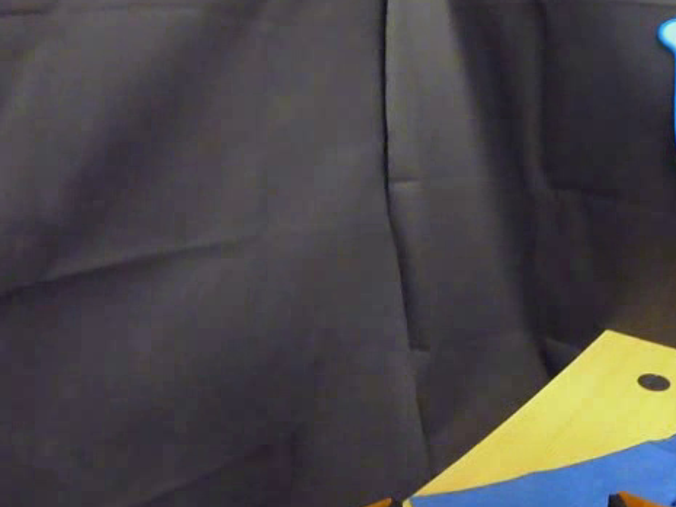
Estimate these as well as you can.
Which object lies further away from the lens, the spot at (141, 281) or the spot at (445, 236)?
The spot at (445, 236).

What distance separates the spot at (260, 66) from the camera?
646 millimeters.

So how far away from us is the spot at (406, 154) in this picture?
767 millimeters.

camera to the spot at (585, 263) distance pls
723 millimeters.

Does the spot at (409, 167) lie beyond 300 millimeters of the camera? Write 1 for yes and 0 for no.
1

